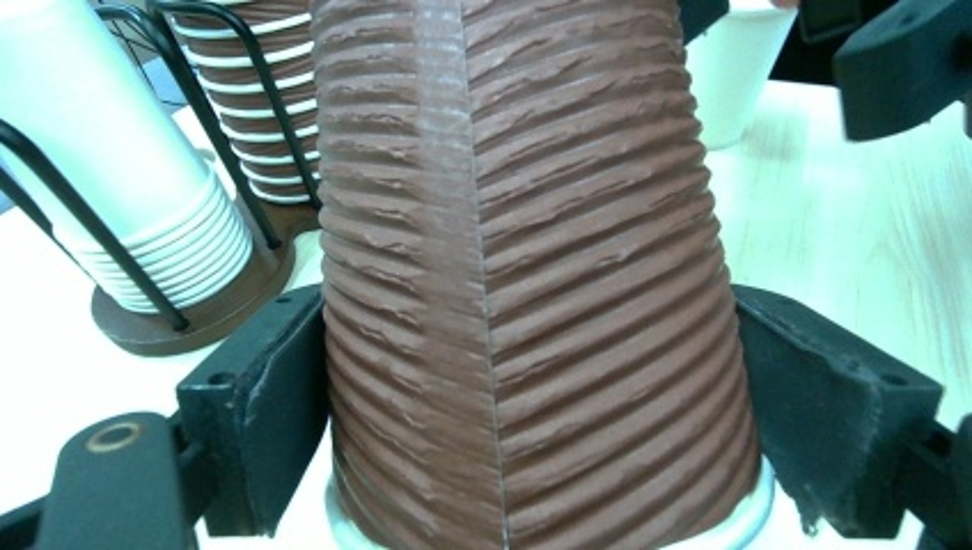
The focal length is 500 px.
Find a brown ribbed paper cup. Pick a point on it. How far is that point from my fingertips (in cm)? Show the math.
Where the fingertips would meet: pixel (528, 308), depth ≈ 11.4 cm
Brown ribbed paper cup: pixel (544, 429), depth ≈ 5.9 cm
Ahead = object depth − fingertip depth = 5.9 − 11.4 = -5.5 cm
Right of the fingertips ≈ -0.3 cm
Down from the fingertips ≈ 1.1 cm
Distance = √(ahead² + right² + down²) = √((-5.5)² + (-0.3)² + 1.1²) = 5.6 cm
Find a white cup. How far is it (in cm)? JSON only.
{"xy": [734, 51], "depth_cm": 27.4}
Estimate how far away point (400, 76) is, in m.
0.061
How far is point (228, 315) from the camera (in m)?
0.248
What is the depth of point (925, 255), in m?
0.247
